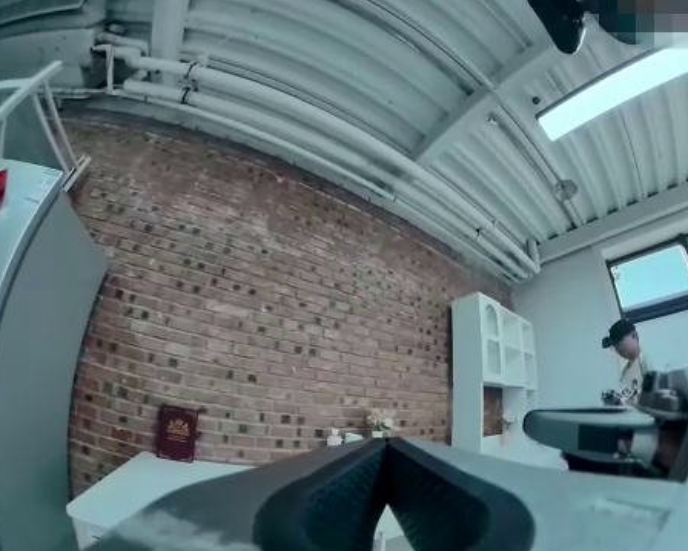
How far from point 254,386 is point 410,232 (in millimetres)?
1558

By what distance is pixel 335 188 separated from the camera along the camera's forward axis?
167.3 centimetres

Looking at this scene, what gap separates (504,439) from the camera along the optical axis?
1.287 m

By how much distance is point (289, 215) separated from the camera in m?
1.414

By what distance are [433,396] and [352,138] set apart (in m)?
1.713

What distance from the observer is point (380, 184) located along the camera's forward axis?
1.637m

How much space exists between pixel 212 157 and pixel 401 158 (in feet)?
3.802

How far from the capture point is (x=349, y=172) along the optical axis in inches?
60.53

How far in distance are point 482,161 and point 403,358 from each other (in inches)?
64.48

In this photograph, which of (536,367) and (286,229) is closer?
(286,229)

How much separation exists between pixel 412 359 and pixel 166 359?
1.340m

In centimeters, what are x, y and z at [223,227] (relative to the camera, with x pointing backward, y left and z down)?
(-120.9, 64.0, -26.5)

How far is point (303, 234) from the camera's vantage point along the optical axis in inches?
55.19

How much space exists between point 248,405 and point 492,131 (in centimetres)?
226.2

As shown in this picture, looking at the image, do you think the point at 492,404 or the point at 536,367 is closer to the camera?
the point at 492,404

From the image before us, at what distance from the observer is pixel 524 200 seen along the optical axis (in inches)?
69.32

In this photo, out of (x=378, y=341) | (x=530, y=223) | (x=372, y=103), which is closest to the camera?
(x=378, y=341)

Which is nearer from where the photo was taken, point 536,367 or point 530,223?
point 536,367

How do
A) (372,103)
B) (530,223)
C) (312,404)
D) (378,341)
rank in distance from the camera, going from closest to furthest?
(312,404) → (378,341) → (372,103) → (530,223)

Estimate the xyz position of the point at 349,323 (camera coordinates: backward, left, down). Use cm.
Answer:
(-129.9, -2.8, 27.0)

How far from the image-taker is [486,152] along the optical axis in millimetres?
1527

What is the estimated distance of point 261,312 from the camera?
1.123 meters

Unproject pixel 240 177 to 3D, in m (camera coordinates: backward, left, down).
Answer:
(-1.375, 0.633, -0.607)
